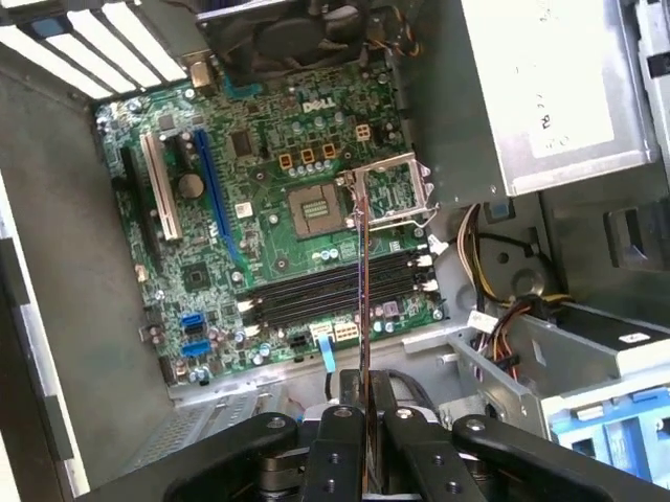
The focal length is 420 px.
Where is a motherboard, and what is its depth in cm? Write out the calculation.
Location: (238, 182)
Opposite edges: (130, 247), (429, 185)
Span in pixels = √((429 - 130)² + (247 - 185)²) = 305 px
Real span ≈ 25.1 cm
Distance = focal length × real span / span in pixels = 420 × 25.1 / 305 = 34.6 cm
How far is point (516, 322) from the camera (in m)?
0.32
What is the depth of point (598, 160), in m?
0.21
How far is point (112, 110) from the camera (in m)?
0.34
